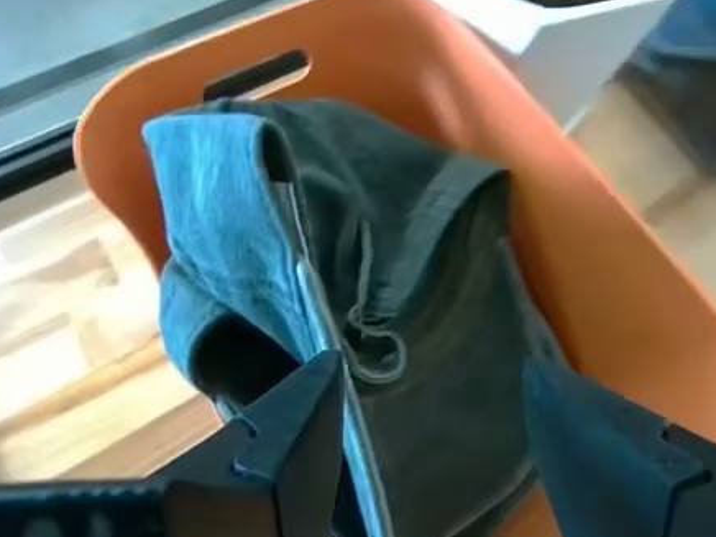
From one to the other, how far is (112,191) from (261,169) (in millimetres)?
125

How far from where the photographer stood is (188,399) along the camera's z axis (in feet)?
1.031

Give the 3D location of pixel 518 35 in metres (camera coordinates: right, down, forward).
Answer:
(0.078, -0.112, 0.254)

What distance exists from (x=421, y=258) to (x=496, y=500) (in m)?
0.125

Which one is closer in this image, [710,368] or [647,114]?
[710,368]

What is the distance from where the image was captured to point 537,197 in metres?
0.273

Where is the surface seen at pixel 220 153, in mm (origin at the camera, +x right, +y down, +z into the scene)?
(-50, -42, 199)

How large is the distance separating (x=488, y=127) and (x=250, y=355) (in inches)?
6.77

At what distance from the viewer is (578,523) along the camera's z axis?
8.0 centimetres

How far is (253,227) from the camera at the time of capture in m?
0.193

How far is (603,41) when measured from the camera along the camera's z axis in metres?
0.283

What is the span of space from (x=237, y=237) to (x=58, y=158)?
25.4 cm

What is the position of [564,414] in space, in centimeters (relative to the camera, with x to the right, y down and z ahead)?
(3.4, 2.4, 8.4)

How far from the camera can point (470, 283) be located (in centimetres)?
28.3

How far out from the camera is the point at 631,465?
0.065 m

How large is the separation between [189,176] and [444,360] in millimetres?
149

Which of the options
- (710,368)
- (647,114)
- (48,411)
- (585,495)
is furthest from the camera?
(647,114)

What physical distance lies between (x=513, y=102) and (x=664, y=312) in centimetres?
12.4

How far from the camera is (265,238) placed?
0.191 meters

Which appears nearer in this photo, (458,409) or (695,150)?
(458,409)

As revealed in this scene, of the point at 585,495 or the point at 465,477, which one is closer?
the point at 585,495

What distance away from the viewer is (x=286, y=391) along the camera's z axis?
0.085 m

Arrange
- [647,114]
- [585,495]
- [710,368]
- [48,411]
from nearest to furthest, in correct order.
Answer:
[585,495]
[710,368]
[48,411]
[647,114]
